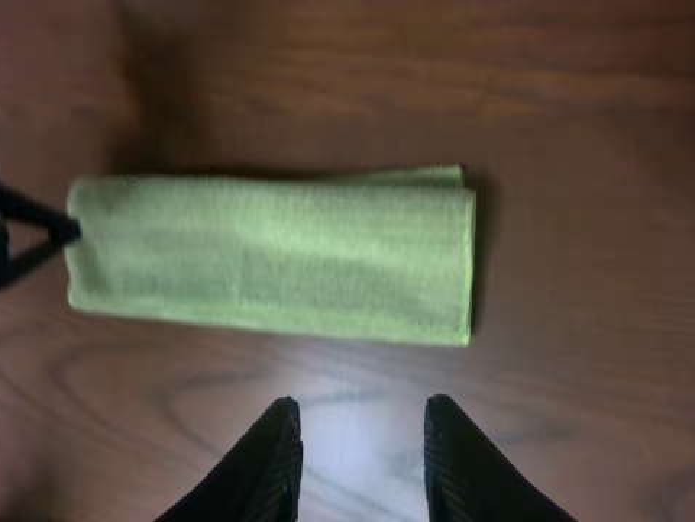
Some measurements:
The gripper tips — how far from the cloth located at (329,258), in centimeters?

22 cm

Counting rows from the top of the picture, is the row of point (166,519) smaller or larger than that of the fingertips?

larger

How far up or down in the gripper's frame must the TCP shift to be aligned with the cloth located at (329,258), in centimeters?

6 cm down

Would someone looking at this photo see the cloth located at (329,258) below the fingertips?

no

